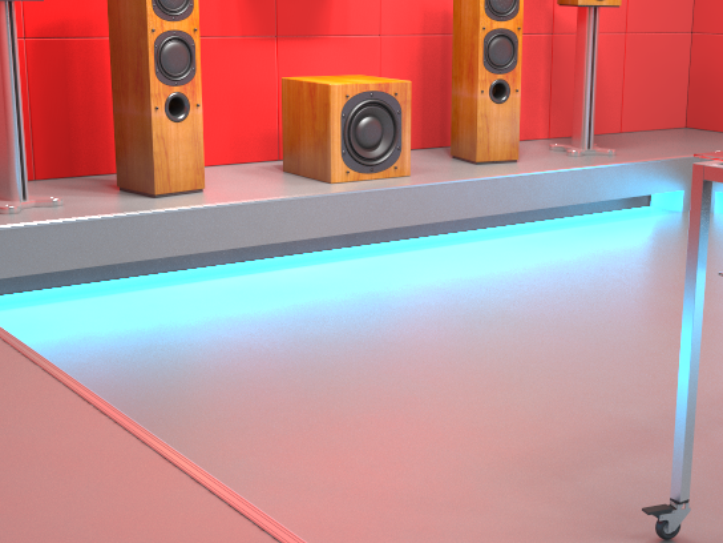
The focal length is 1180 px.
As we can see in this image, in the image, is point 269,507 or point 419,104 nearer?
point 269,507

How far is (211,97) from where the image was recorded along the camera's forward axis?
469 cm

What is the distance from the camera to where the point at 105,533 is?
1568 mm

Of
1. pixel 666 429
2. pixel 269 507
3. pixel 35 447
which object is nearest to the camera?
pixel 35 447

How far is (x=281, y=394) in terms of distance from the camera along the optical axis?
2.84m

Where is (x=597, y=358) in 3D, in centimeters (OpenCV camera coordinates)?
(63, 23, 310)

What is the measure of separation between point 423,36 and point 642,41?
1.40 metres

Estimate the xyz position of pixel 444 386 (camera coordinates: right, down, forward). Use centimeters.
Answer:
(20, 28, 289)

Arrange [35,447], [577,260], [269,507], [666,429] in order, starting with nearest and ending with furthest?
[35,447]
[269,507]
[666,429]
[577,260]

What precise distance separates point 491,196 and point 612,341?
1.39 metres

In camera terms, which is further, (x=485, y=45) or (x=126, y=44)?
(x=485, y=45)

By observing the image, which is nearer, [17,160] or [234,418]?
[234,418]

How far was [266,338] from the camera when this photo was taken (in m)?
3.30

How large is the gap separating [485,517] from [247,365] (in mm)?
1061

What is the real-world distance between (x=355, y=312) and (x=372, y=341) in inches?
12.2

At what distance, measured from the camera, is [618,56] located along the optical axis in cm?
587

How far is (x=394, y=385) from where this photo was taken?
9.53 ft

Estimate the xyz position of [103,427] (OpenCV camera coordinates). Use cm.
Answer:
(-41, 25, 194)

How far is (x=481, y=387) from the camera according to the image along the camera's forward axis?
2877 mm

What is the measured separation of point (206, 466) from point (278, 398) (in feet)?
1.38

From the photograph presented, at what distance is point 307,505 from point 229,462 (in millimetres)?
271

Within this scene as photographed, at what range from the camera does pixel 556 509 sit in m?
2.19

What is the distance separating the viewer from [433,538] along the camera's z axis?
209 cm
